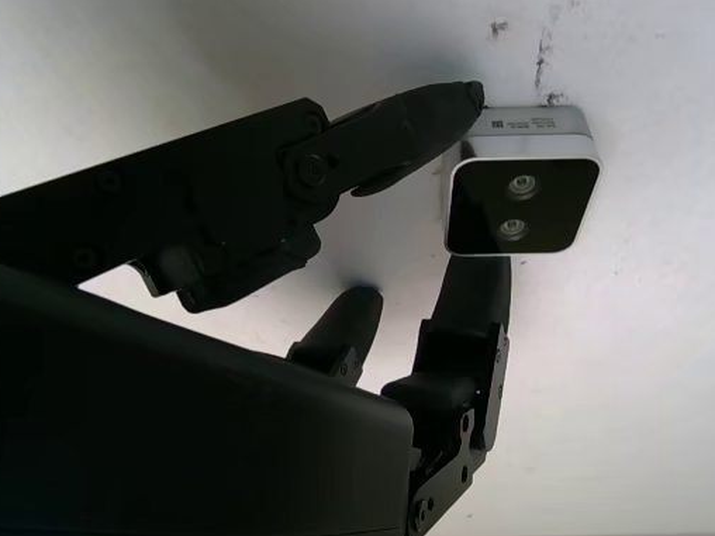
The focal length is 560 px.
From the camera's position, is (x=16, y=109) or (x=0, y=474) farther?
(x=16, y=109)

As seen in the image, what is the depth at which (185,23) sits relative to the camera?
0.14 m

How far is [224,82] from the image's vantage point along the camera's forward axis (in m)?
0.15

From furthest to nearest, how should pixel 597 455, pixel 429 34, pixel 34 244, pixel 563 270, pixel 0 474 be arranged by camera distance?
pixel 597 455
pixel 563 270
pixel 429 34
pixel 34 244
pixel 0 474

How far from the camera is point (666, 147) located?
0.518 ft

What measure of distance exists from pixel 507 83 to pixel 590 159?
3.0 cm

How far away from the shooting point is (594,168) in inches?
5.53

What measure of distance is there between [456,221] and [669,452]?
26.2 centimetres

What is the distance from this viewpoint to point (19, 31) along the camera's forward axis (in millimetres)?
137

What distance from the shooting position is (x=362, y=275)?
0.20 meters

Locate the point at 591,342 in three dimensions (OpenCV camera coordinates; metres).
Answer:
(0.102, 0.032, 0.237)

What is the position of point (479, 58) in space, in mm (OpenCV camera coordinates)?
(31, -54, 141)

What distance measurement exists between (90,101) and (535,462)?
12.17 inches

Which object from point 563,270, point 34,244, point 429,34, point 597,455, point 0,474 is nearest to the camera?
point 0,474

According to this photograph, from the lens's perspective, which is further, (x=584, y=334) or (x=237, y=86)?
(x=584, y=334)

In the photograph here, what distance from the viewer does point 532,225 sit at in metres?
0.15

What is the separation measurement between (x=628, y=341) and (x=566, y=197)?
11.8 cm

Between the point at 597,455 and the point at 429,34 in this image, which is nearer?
the point at 429,34

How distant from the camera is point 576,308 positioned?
0.718 feet

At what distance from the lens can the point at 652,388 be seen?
0.27 metres

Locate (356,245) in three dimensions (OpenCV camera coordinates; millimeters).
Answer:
(0, -8, 192)

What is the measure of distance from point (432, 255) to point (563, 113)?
67 millimetres
